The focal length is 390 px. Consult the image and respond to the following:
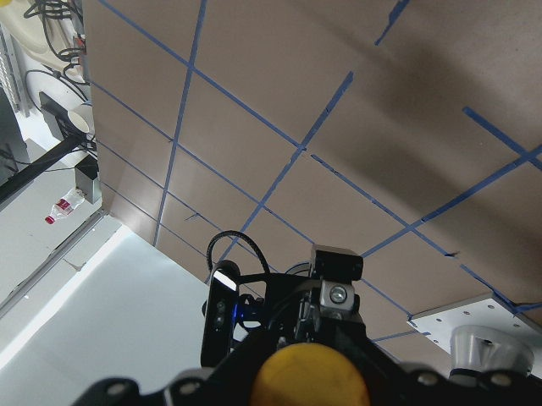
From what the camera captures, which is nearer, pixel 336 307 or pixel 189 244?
pixel 336 307

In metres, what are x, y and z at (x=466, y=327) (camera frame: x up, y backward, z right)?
(-0.253, -0.797, 0.392)

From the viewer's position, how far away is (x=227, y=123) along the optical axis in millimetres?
752

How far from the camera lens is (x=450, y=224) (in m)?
0.64

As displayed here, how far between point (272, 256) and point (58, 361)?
1.77m

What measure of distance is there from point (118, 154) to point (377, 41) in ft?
2.71

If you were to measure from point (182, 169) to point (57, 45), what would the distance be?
0.42 m

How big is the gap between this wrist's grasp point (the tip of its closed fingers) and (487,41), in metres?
0.42

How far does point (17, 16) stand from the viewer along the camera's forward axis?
93.5cm

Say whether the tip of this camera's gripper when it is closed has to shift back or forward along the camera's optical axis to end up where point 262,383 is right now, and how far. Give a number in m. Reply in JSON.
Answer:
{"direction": "back", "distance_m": 0.050}

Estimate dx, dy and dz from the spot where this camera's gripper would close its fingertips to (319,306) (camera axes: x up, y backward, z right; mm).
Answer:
(-9, -95, 19)

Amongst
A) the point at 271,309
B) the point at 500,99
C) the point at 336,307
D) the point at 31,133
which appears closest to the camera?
the point at 336,307

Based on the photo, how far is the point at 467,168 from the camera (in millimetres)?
552

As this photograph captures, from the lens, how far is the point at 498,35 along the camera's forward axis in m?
0.41

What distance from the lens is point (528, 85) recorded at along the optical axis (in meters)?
0.43

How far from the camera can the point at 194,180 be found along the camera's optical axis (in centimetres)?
97.7

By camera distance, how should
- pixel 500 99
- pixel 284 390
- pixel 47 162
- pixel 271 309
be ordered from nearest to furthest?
pixel 284 390 → pixel 271 309 → pixel 500 99 → pixel 47 162

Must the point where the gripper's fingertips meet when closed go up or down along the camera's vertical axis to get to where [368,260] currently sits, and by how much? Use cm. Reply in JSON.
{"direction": "down", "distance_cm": 6.3}

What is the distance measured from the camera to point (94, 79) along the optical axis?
0.89m

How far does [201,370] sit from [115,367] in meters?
2.34

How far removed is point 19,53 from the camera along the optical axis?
1.13 meters

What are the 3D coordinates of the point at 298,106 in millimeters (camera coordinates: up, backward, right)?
(154, -630, 41)

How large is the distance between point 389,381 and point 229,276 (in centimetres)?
24.5

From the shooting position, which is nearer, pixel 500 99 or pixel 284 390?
pixel 284 390

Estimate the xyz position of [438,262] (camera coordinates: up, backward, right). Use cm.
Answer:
(-11.0, -72.6, 30.5)

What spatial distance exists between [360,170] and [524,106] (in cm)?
25.9

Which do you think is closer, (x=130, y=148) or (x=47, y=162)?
(x=130, y=148)
